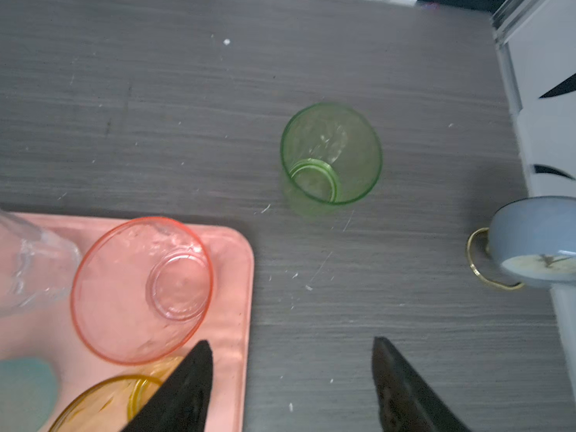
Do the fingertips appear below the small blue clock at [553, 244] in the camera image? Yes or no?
Yes.
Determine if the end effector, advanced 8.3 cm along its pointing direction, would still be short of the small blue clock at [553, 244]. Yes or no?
Yes.
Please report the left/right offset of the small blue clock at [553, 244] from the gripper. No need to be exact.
9 in to the right.
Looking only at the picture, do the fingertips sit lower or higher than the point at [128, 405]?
Higher.
